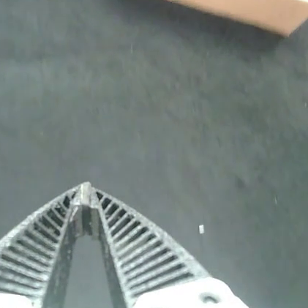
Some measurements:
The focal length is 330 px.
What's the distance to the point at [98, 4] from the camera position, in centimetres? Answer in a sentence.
From the viewpoint of this photo, the point at [98, 4] is 23.5 centimetres away.
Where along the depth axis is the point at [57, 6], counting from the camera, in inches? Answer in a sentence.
From where the picture was taken, the point at [57, 6] is about 9.0 inches away.
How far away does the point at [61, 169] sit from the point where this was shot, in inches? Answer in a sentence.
The point at [61, 169] appears at a camera distance of 8.2 inches.
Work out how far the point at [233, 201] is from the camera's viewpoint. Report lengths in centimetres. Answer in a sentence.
The point at [233, 201] lies at roughly 23.2 centimetres from the camera.
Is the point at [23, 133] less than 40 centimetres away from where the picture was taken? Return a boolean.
true
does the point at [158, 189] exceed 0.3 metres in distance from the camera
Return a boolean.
false
